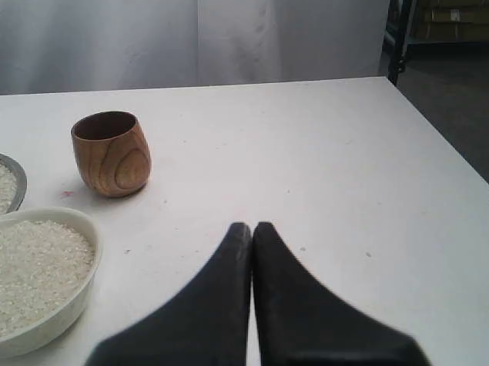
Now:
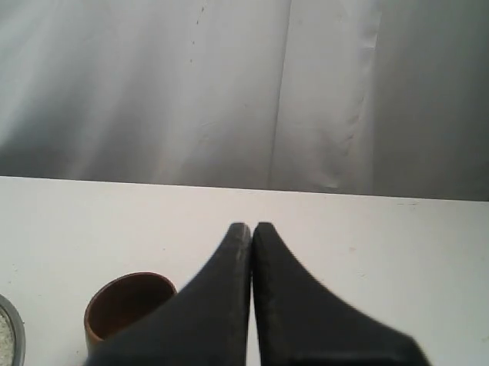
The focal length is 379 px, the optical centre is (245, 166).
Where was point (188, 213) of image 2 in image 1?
[131, 104]
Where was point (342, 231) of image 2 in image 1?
[256, 103]
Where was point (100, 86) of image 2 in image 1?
[27, 14]
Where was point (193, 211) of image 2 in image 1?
[135, 103]
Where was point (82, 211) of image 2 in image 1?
[36, 112]
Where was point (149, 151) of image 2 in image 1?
[84, 76]
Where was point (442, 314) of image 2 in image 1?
[324, 134]
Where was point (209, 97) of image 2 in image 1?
[134, 16]
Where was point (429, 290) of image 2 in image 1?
[316, 125]
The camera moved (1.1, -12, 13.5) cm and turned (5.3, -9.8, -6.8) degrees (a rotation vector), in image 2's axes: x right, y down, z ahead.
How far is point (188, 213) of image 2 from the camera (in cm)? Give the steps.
Same point in image 1: (131, 104)
Lens distortion: small
Corrected for the turn = (131, 104) rotated by (-5.3, 9.8, 6.8) degrees = (205, 132)
Parallax in y = 132 - 213 = -81 px
Pixels from centre = 132 - 166 = -34 px
Depth = (focal length * move down - pixels from centre * move ahead) / parallax = (379 * (-12) - (-34) * 13.5) / (-81) = (-4548 - (-459)) / (-81) = -4089 / (-81) = 50.5 cm
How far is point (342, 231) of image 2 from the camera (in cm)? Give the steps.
Same point in image 1: (256, 103)
Lens distortion: small
Corrected for the turn = (256, 103) rotated by (-5.3, 9.8, 6.8) degrees = (327, 143)
Parallax in y = 143 - 231 = -88 px
Pixels from centre = 143 - 166 = -23 px
Depth = (focal length * move down - pixels from centre * move ahead) / parallax = (379 * (-12) - (-23) * 13.5) / (-88) = (-4548 - (-310.5)) / (-88) = -4237.5 / (-88) = 48.2 cm
